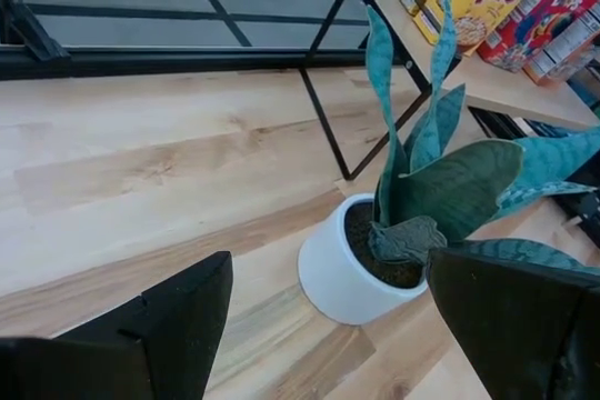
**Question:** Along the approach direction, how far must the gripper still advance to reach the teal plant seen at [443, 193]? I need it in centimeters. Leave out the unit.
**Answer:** 7.6

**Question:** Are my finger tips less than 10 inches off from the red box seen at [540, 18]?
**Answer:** no

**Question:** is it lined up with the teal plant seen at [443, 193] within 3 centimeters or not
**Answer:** no

